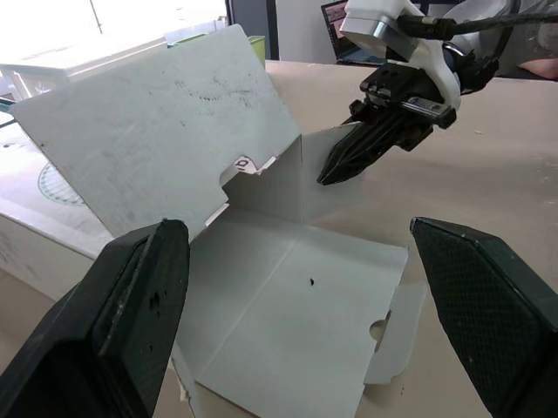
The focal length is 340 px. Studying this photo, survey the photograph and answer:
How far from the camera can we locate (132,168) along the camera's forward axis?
14.9cm

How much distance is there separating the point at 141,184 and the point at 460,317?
13.1cm

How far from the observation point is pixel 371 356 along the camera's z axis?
0.19 meters

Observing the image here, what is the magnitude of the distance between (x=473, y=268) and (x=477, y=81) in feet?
0.75

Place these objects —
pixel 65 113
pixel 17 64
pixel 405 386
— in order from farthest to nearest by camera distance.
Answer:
1. pixel 17 64
2. pixel 405 386
3. pixel 65 113

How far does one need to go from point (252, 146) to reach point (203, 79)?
1.81 inches

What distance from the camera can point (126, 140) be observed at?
0.15 m

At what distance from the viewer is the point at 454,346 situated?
80 mm

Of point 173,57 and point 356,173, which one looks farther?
point 356,173

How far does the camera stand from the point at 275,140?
0.721ft

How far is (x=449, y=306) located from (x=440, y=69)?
0.662 ft

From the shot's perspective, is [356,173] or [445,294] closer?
[445,294]

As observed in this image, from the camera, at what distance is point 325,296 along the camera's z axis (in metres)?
0.23

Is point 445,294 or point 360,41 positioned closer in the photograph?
point 445,294

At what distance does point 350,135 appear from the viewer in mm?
252

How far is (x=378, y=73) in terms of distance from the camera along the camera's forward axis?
0.25m

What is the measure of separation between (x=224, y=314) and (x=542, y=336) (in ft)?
0.61

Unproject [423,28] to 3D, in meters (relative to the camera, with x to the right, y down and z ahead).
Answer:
(0.085, -0.107, 0.201)

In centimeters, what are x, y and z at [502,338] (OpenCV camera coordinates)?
(4.2, 2.4, 6.4)

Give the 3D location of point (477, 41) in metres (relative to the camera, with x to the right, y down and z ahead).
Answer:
(0.144, -0.122, 0.246)

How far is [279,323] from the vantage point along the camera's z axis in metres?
0.21

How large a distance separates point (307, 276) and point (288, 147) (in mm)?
90

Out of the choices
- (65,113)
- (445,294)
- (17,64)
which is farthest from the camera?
(17,64)
